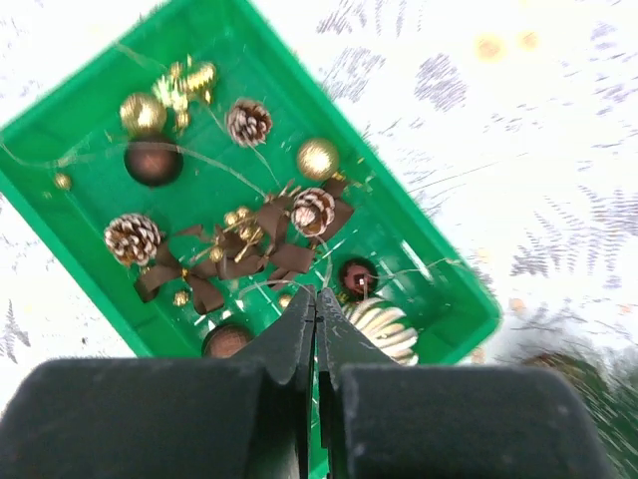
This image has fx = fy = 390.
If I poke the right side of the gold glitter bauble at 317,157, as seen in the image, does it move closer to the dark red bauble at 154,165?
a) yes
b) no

a

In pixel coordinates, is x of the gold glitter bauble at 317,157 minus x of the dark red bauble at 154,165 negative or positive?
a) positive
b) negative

a

